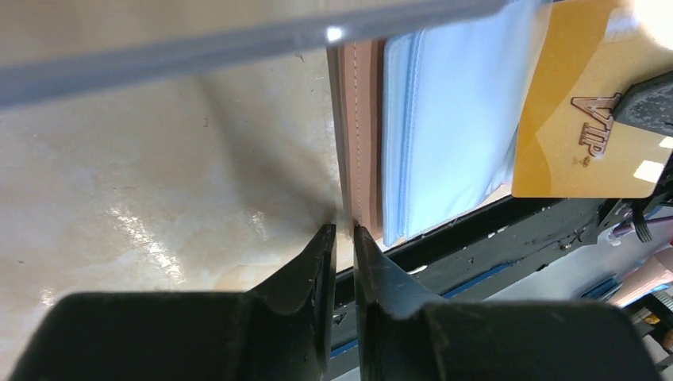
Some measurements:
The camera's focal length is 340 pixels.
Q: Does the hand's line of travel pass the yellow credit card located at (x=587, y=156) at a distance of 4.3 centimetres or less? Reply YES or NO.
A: NO
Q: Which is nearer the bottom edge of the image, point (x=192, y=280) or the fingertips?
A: point (x=192, y=280)
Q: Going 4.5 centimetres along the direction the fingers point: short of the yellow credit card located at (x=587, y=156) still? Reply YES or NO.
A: NO
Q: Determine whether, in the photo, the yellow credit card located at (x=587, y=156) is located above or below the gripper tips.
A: above
